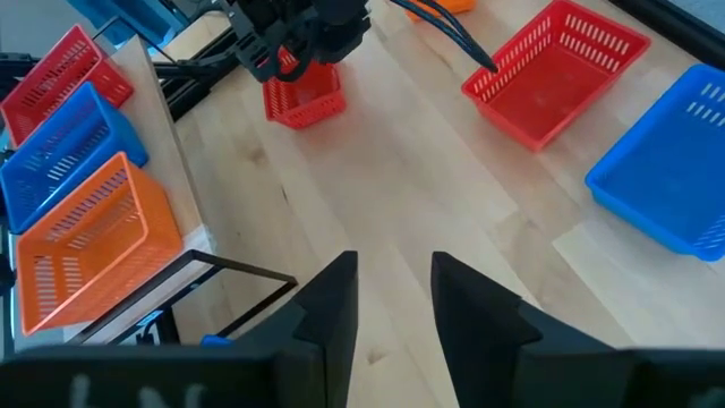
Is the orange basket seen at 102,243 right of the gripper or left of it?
Left

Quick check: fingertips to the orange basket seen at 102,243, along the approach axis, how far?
Approximately 268 millimeters

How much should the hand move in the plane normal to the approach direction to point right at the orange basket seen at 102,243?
Left 302 millimeters, then down 130 millimeters

